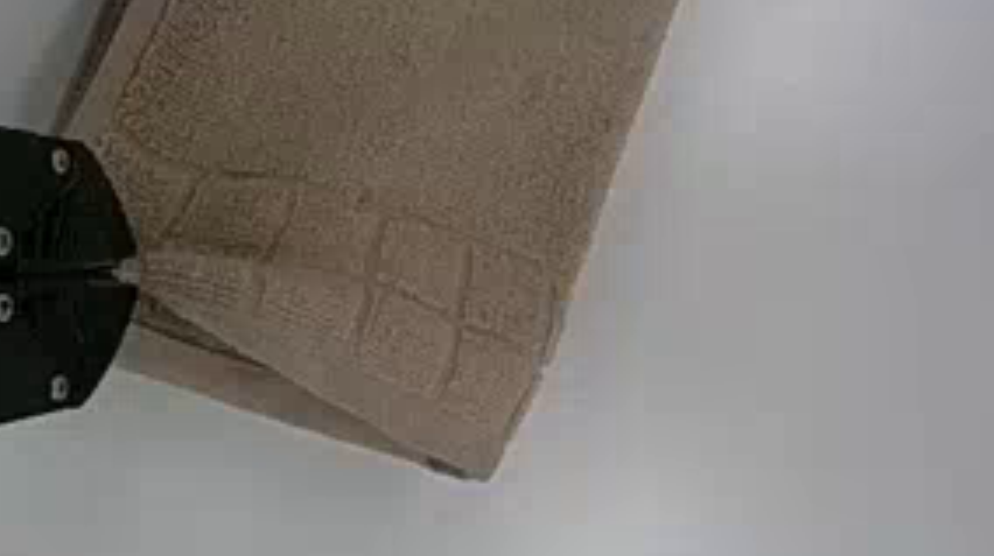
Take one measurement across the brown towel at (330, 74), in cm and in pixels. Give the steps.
Actual size ≈ 16.3 cm
Opposite edges: (130, 2), (611, 175)
Size in pixels = √((611 − 130)² + (175 − 2)²) = 511 px
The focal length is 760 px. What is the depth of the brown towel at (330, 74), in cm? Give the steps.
Depth = focal length × actual size / size in pixels = 760 × 16.3 / 511 = 24.2 cm
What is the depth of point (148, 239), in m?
0.213
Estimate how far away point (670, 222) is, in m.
0.279
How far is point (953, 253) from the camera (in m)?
0.323
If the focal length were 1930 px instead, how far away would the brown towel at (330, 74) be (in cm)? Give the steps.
Depth = focal length × actual size / size in pixels = 1930 × 16.3 / 511 = 61.6 cm
